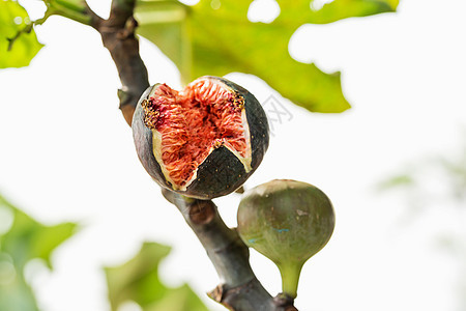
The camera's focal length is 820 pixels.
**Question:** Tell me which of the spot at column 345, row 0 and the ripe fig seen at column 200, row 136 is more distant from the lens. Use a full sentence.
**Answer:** Looking at the spot at column 345, row 0 and the ripe fig seen at column 200, row 136, the one further back is the spot at column 345, row 0.

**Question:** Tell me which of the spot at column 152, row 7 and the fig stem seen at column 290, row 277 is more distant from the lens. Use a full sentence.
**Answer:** Looking at the spot at column 152, row 7 and the fig stem seen at column 290, row 277, the one further back is the spot at column 152, row 7.

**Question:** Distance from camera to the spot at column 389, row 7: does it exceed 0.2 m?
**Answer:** yes

